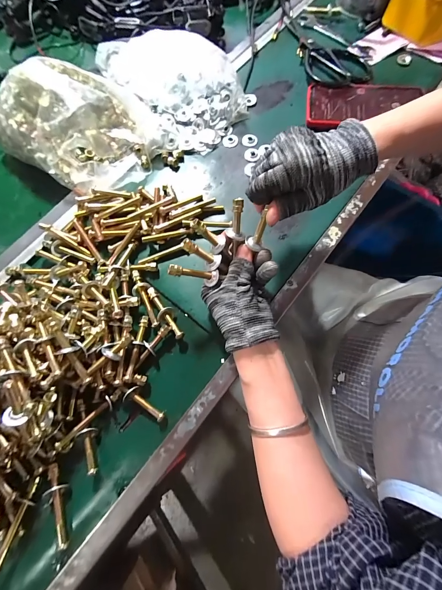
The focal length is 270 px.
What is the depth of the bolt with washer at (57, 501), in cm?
25.3
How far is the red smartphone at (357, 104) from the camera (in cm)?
39.0
